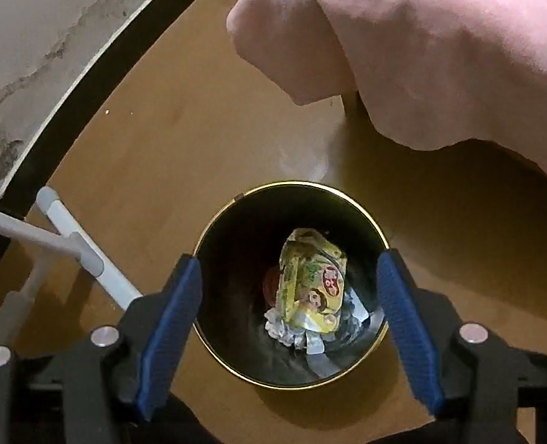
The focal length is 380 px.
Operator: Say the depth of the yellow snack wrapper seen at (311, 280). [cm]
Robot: 54.5
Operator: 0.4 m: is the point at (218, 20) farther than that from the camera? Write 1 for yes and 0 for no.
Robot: 1
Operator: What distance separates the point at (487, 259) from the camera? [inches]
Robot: 23.7
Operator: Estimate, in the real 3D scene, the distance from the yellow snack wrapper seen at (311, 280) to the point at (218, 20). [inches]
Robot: 29.2
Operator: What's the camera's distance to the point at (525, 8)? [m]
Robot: 0.232
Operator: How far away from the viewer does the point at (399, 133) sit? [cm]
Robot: 43.5
